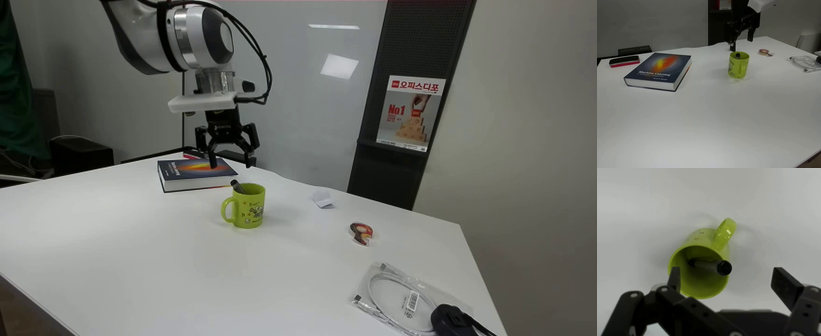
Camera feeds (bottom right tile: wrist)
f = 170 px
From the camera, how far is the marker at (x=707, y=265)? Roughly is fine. 250 mm
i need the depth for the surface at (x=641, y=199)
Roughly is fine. 305 mm
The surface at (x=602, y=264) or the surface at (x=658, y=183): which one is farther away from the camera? the surface at (x=602, y=264)
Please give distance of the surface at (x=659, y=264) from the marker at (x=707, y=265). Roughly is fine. 145 mm
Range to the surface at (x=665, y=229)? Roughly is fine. 321 mm
